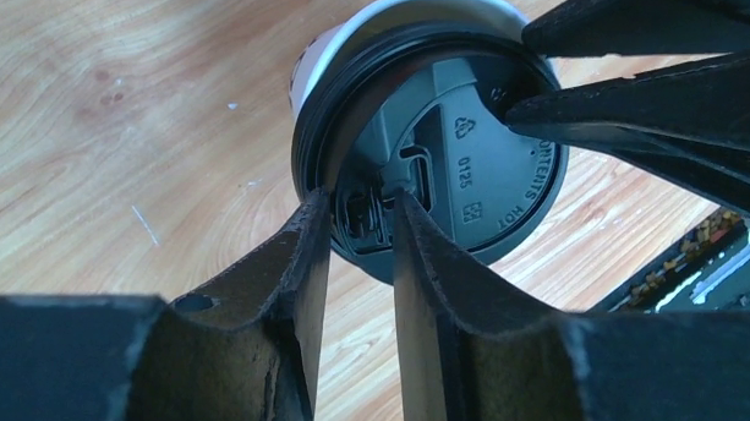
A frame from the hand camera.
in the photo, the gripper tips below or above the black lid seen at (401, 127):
Below.
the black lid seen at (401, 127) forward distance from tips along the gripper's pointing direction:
1.5 cm.
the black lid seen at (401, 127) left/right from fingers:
1.1 cm right.
